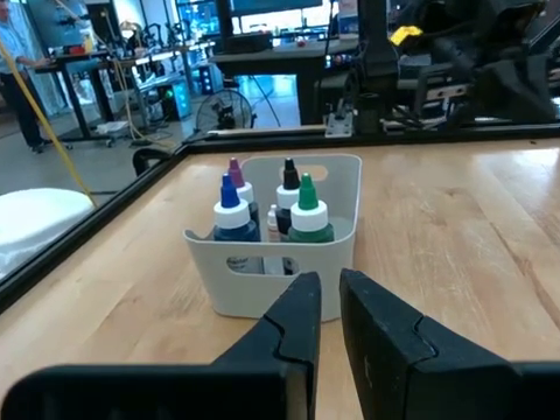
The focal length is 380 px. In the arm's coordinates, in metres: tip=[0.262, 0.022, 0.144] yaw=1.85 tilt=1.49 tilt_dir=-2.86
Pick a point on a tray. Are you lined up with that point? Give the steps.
Tray: at (247, 263)
Where the gripper would land, going straight down: below the picture
Error right in the picture ≈ -0.052 m
Error up in the picture ≈ 0.163 m
Picture right, in the arm's axes = (cos(yaw), sin(yaw)) = (cos(1.85), sin(1.85)) = (-0.276, 0.961)
Picture up, in the arm's axes = (-sin(yaw), cos(yaw)) = (-0.961, -0.276)
Move = error right * picture right + error up * picture up = -0.052 * (-0.276, 0.961) + 0.163 * (-0.961, -0.276) = (-0.142, -0.095) m
Goal = tip + move = (0.262, 0.022) + (-0.142, -0.095) = (0.120, -0.073) m
Distance to move = sqrt((-0.142)^2 + (-0.095)^2) = 0.171 m
Lined up (within 0.02 m)? 0.171 >= 0.02, so no
